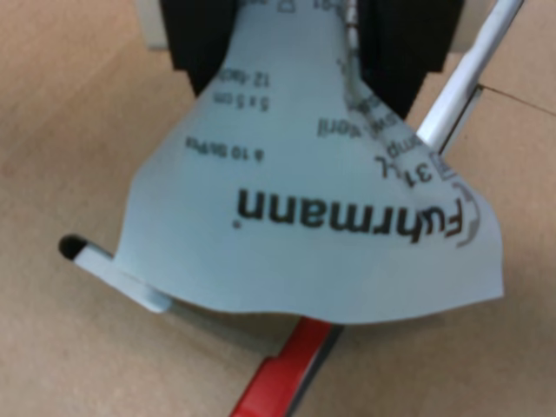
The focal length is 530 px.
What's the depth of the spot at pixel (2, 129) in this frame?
Approximately 0.136 m.
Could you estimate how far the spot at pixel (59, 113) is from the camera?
Approximately 0.139 m.
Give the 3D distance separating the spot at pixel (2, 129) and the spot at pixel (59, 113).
Approximately 0.014 m.
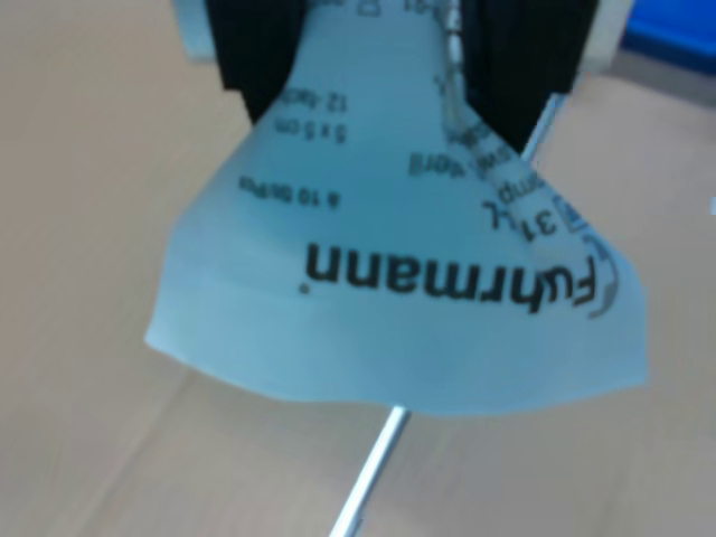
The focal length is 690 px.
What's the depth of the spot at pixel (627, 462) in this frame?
Approximately 0.244 m.
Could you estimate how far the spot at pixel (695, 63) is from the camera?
Approximately 0.314 m.
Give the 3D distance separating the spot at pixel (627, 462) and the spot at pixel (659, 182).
Approximately 0.124 m.
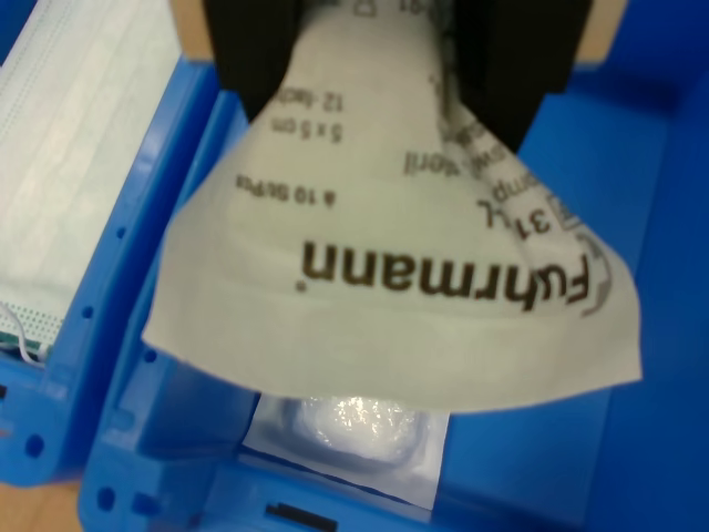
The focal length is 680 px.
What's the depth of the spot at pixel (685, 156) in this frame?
Approximately 0.257 m.
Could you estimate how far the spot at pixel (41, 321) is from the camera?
Approximately 0.253 m.
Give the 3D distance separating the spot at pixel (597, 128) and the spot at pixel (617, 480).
Approximately 0.142 m.
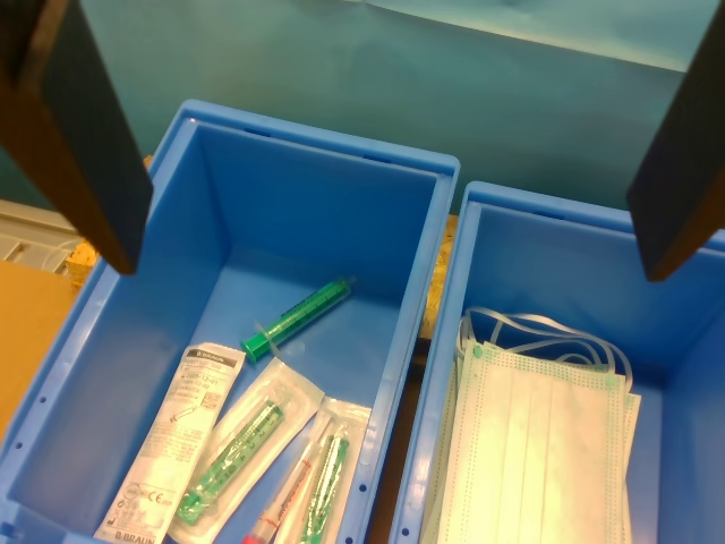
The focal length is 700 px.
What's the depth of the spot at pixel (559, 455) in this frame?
Approximately 0.383 m.
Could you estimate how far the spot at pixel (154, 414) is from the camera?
Approximately 0.393 m.
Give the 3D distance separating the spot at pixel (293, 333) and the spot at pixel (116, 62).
Approximately 0.214 m.
